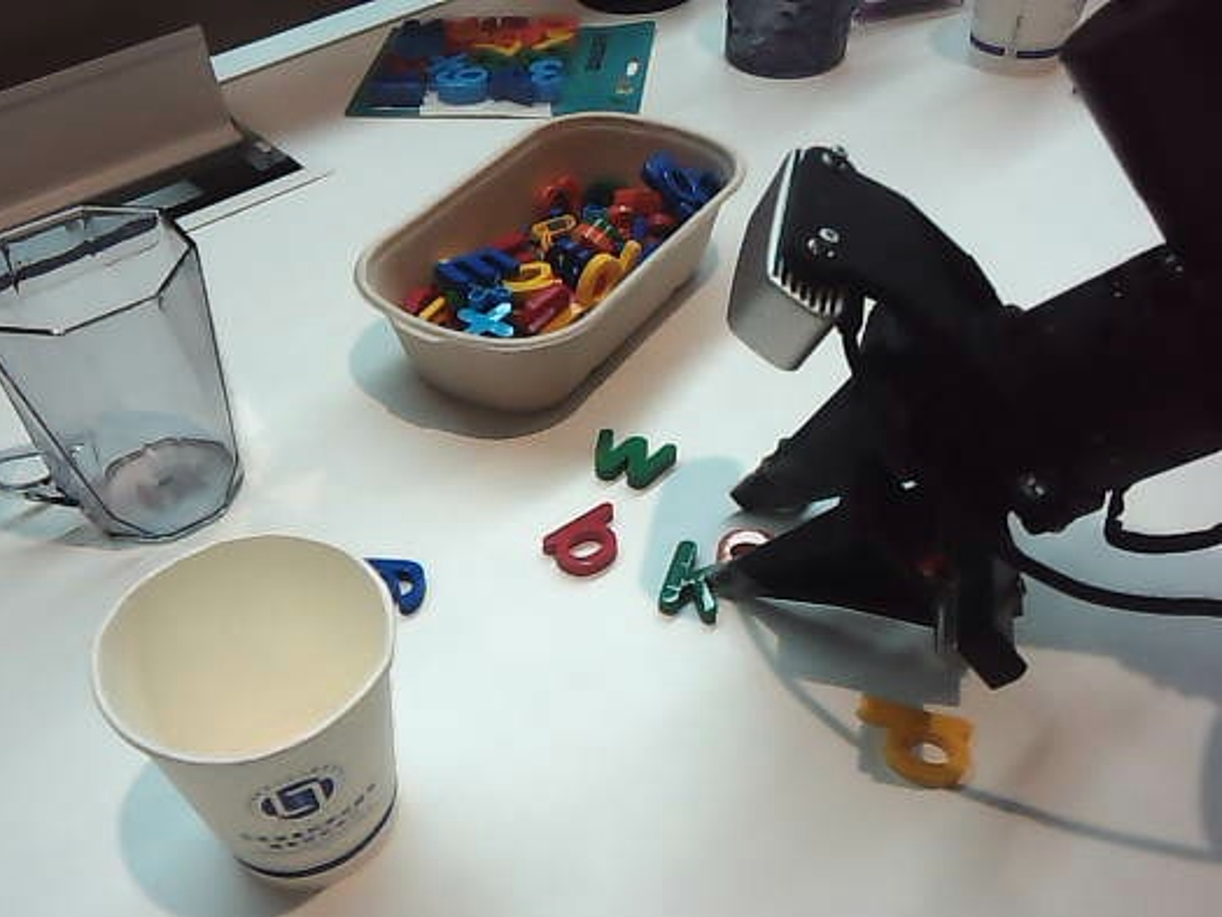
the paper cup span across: 96 mm.
